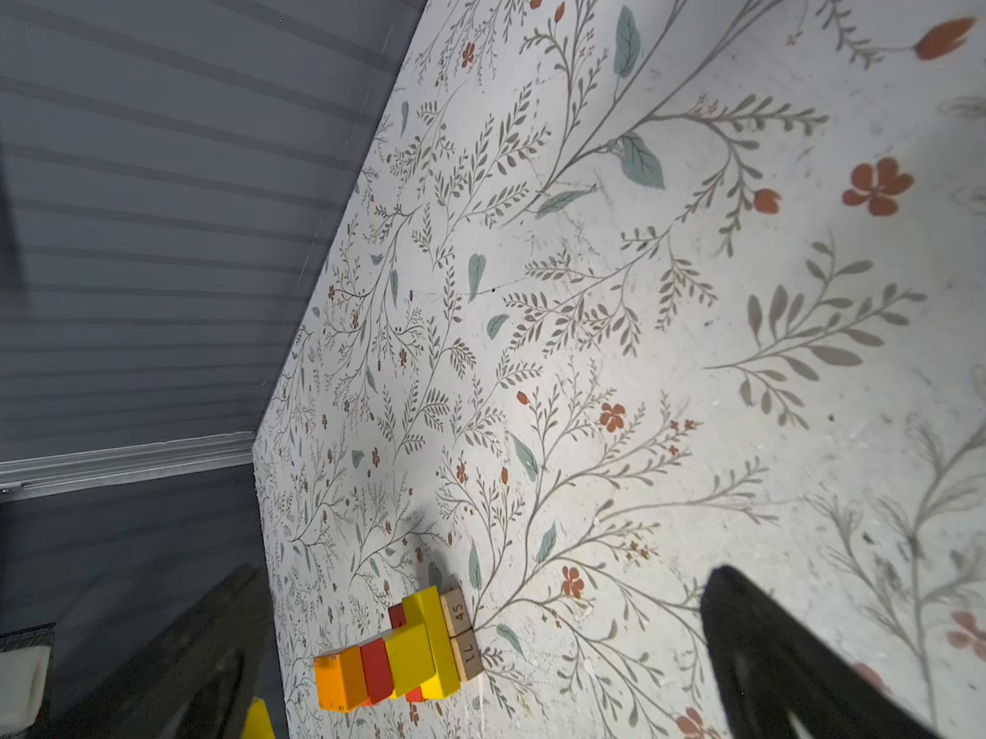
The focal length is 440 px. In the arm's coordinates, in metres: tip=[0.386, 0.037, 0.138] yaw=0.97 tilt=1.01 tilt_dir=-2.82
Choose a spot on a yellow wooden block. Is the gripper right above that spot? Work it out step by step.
Yellow wooden block: pixel (411, 641)
Going straight down, the gripper lands at: (737, 488)
Offset right in the image ≈ -0.191 m
Offset up in the image ≈ -0.121 m
Image right, in the arm's axes = (cos(yaw), sin(yaw)) = (cos(0.97), sin(0.97)) = (0.565, 0.825)
Image up, in the arm's axes = (-sin(yaw), cos(yaw)) = (-0.825, 0.565)
Move = offset right × image right + offset up × image up = -0.191 × (0.565, 0.825) + (-0.121) × (-0.825, 0.565) = (-0.008, -0.226) m
Target = tip + move = (0.386, 0.037) + (-0.008, -0.226) = (0.378, -0.189) m
Distance to move = √((-0.008)² + (-0.226)²) = 0.226 m
Lined up (within 0.02 m)? 0.226 ≥ 0.02, so no
